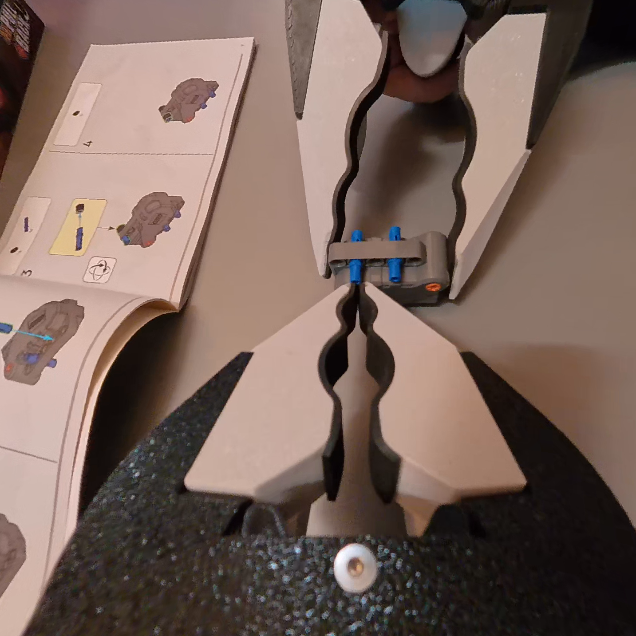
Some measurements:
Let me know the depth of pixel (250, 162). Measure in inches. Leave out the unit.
8.9
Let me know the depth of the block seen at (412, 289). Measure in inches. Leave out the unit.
5.9
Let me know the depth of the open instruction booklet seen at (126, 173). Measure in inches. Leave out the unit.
9.5
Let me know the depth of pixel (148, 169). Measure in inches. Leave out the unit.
9.4
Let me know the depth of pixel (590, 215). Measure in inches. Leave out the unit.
6.6
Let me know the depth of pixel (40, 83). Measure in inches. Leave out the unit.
11.3
